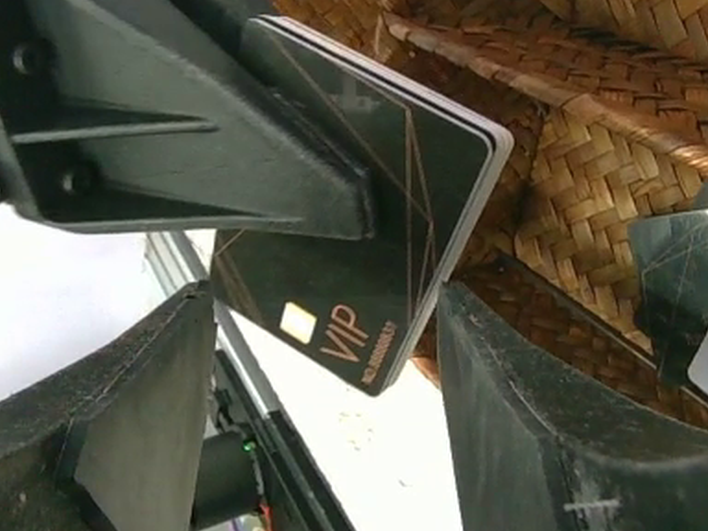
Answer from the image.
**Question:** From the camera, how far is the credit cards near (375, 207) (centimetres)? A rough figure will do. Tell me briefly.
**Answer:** Close to 15 cm.

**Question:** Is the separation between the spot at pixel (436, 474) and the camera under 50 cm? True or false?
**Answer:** true

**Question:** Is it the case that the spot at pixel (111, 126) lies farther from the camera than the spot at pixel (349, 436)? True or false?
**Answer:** false

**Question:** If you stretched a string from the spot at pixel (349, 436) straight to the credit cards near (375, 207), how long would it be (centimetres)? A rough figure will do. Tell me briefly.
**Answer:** My estimate is 32 cm.

